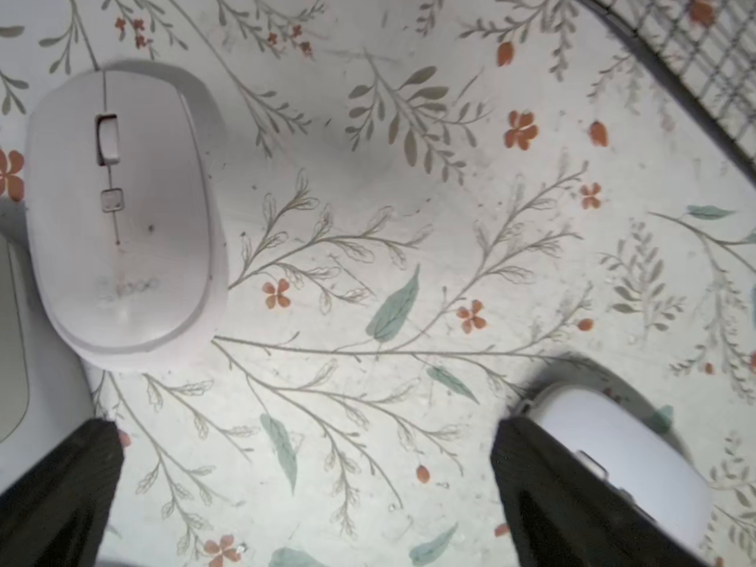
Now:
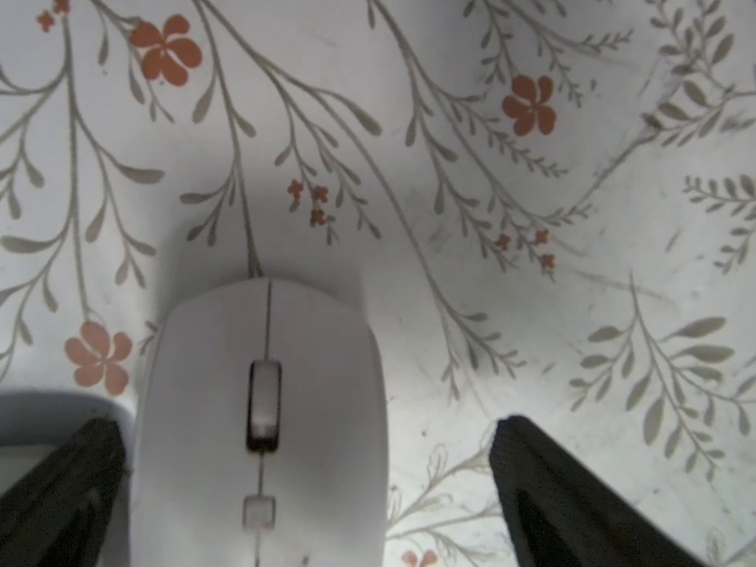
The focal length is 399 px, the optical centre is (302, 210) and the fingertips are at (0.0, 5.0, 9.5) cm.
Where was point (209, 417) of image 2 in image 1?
[70, 153]
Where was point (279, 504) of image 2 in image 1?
[125, 193]
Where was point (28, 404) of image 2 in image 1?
out of view
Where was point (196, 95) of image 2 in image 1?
out of view
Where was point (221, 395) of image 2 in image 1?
[77, 139]
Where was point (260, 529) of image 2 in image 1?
[114, 210]
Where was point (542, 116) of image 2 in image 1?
out of view
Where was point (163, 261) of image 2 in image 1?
[35, 91]
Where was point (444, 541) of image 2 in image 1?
[290, 269]
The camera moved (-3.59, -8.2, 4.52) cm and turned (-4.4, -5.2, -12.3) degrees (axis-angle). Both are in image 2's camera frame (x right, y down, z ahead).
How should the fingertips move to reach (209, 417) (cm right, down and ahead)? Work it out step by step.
Match in image 1: (70, 153)
Lens distortion: small
Without the rotation = (70, 153) rotated by (4.4, 5.2, 12.3) degrees = (132, 82)
Shift in y = 82 − 417 = -335 px
Pixels from centre = 82 − 210 = -128 px
Depth = (focal length × move down − pixels from centre × move ahead) ÷ shift = (399 × (-8.2) − (-128) × 4.52) ÷ (-335) = (-3271.8 − (-578.56)) ÷ (-335) = -2693.24 ÷ (-335) = 8.0 cm
Right of the camera ≈ -1.9 cm
Down from the camera ≈ 3.9 cm
From the fingertips = (right, down, depth) − fingertips = (-1.9, 3.9, 8.0) − (0.0, 5.0, 9.5) = (-1.9, -1.1, -1.5) cm
Between the fingers? maybe
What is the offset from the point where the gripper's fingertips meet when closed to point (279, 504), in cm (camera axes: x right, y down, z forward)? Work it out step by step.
Match in image 1: (125, 193)
Lens distortion: small
Without the rotation = (125, 193) rotated by (4.4, 5.2, 12.3) degrees = (176, 131)
Shift in y = 131 − 504 = -373 px
Pixels from centre = 131 − 210 = -79 px
Depth = (focal length × move down − pixels from centre × move ahead) ÷ shift = (399 × (-8.2) − (-79) × 4.52) ÷ (-373) = (-3271.8 − (-357.08)) ÷ (-373) = -2914.72 ÷ (-373) = 7.8 cm
Right of the camera ≈ -0.4 cm
Down from the camera ≈ 5.4 cm
From the fingertips = (right, down, depth) − fingertips = (-0.4, 5.4, 7.8) − (0.0, 5.0, 9.5) = (-0.4, 0.4, -1.7) cm
Between the fingers? yes
